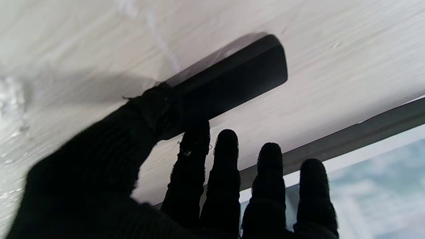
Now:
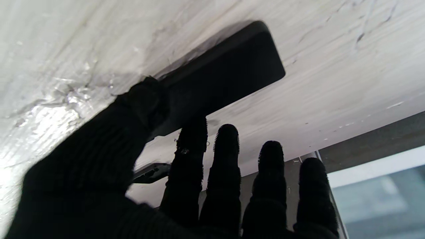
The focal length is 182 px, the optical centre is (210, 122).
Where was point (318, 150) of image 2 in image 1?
hidden
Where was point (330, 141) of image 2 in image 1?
hidden
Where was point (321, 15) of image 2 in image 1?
[162, 149]
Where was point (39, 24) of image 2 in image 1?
[1, 179]
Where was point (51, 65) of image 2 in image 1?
[4, 187]
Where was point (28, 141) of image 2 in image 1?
out of view
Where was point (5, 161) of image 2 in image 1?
out of view
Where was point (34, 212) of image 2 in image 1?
on the gripper
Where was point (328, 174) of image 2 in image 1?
hidden
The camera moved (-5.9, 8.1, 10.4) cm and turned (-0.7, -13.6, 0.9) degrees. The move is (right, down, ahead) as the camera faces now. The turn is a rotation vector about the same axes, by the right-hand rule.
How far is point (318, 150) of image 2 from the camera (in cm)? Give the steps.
Same point in image 1: hidden, so can't triangulate
Estimated depth: about 36.5 cm
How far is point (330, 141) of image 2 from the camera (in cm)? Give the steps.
Same point in image 1: hidden, so can't triangulate
Estimated depth: about 31.6 cm
